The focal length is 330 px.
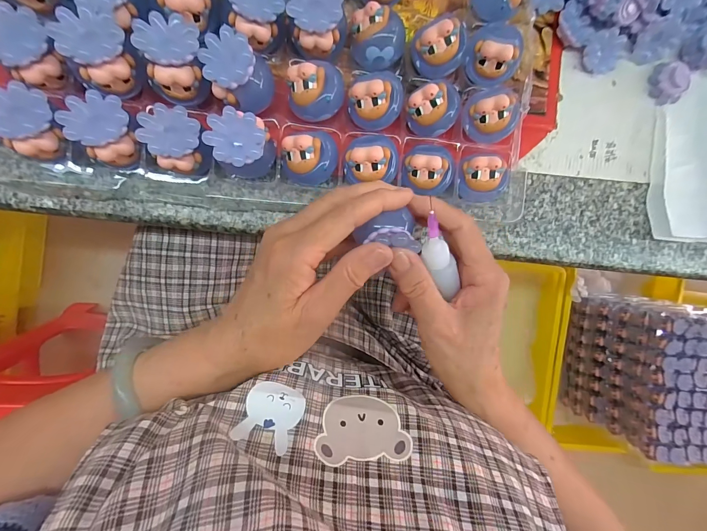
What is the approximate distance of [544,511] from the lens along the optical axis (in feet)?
0.57

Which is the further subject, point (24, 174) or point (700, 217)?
point (700, 217)

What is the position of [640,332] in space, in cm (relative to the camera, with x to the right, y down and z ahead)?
(79.2, 18.5, 91.2)

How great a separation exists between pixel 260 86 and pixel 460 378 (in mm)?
240

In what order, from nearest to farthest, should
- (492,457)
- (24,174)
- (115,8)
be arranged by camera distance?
(492,457) → (115,8) → (24,174)

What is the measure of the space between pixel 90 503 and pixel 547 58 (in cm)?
43.1

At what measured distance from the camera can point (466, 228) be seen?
207 mm

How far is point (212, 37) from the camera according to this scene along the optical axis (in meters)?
0.21

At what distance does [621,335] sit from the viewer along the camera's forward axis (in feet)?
3.15

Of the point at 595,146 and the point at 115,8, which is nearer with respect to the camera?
the point at 115,8

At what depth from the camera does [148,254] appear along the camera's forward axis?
33.2cm

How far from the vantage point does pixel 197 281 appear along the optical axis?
0.34 m

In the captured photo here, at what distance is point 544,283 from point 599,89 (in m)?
0.91

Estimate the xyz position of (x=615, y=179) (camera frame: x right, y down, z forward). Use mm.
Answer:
(252, -82, 317)

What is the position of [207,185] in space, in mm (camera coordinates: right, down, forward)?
(-118, -64, 265)

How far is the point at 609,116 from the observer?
0.31 meters

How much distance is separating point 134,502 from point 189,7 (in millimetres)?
278

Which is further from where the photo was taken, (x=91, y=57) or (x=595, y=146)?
(x=595, y=146)

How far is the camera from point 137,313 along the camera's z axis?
0.35m

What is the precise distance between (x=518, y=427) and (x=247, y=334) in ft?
0.65

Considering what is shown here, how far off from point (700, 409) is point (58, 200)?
1378 mm

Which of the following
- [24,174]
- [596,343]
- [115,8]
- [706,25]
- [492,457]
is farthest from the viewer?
[596,343]

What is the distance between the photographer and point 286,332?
185 millimetres
